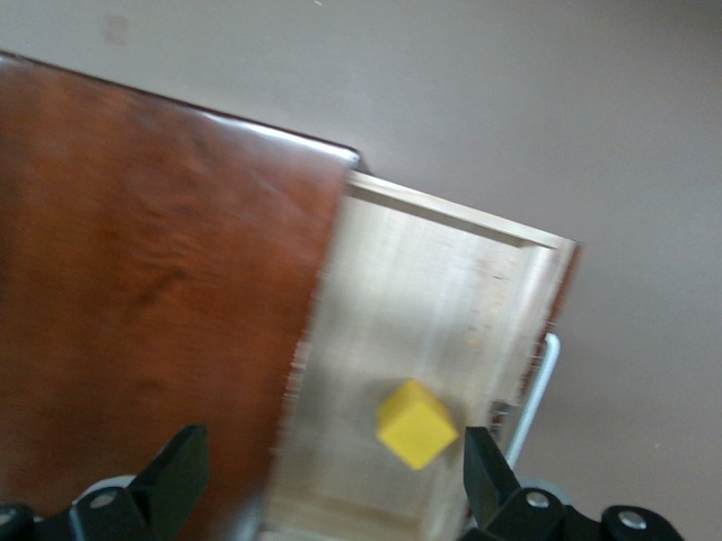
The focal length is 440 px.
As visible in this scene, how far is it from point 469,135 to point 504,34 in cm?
11.2

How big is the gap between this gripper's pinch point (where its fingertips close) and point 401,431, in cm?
21.4

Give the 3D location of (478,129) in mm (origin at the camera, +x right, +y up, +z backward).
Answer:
(128, 164, -487)

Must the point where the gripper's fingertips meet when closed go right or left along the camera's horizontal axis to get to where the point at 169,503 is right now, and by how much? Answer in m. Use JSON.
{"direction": "left", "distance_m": 0.044}

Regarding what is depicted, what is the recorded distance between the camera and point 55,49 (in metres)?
0.495

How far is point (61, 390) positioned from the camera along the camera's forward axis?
1.094 feet

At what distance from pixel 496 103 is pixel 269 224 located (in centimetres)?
31.8

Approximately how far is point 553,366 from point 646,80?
336 mm

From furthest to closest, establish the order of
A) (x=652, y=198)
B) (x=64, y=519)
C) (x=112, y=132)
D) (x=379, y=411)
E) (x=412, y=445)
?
1. (x=652, y=198)
2. (x=379, y=411)
3. (x=412, y=445)
4. (x=112, y=132)
5. (x=64, y=519)

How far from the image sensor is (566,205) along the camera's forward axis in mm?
495

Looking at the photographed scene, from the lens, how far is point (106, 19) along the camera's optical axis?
48.7cm

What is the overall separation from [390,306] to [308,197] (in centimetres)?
14.7

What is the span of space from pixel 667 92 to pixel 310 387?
1.614ft

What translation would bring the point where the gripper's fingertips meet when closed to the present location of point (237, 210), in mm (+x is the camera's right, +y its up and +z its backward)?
(-78, 108, -140)

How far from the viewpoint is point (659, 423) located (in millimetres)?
530

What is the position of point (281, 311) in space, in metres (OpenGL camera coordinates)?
(-0.059, -0.026, -0.314)

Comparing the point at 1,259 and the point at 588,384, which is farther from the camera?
the point at 588,384

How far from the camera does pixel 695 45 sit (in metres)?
0.464

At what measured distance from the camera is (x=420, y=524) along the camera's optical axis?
43.3 centimetres

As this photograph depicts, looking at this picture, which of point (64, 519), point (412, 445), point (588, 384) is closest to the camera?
point (64, 519)

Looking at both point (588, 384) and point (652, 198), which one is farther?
point (588, 384)

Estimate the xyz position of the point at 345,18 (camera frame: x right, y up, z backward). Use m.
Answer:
(-0.021, 0.282, -0.475)

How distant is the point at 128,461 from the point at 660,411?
0.578 m

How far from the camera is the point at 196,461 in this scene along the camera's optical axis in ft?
0.468

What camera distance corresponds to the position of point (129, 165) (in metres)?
0.303

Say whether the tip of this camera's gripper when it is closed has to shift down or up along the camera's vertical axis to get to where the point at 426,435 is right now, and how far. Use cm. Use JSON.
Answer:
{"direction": "down", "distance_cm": 7.1}

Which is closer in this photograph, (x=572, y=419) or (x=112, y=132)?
(x=112, y=132)
